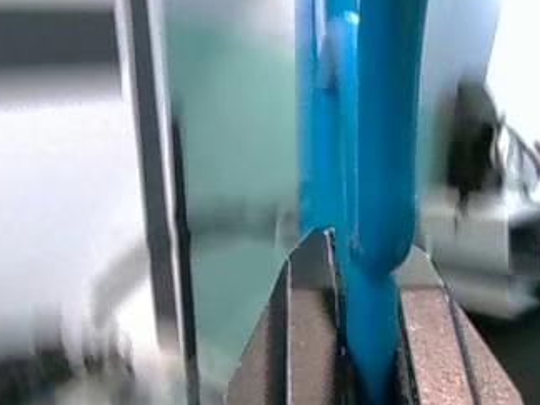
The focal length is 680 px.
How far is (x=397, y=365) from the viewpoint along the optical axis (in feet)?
0.239

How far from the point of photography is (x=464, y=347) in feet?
0.242

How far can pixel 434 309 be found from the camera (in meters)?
0.077

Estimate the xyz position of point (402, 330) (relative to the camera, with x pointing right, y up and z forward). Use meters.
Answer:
(0.015, -0.014, 0.075)

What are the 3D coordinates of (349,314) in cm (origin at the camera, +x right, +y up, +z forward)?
(0.9, -1.2, 7.6)

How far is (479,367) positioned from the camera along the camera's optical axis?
72 mm

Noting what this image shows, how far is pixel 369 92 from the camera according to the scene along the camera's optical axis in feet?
0.215

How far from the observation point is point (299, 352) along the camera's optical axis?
0.074 metres

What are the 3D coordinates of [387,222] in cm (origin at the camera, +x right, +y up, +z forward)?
(1.2, -0.2, 7.1)

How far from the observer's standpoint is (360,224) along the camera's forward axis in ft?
0.236

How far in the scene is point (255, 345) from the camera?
77 mm

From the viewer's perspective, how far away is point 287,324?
0.254ft
